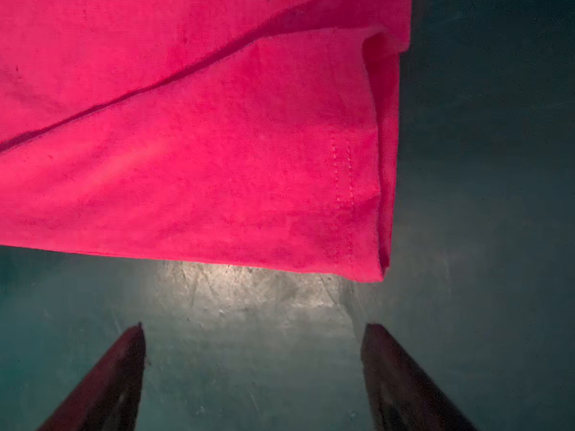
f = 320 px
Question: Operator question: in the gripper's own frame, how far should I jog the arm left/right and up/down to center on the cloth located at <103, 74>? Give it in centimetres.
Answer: left: 7.3 cm, then up: 5.2 cm

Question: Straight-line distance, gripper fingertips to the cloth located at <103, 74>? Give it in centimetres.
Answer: 14.5 cm

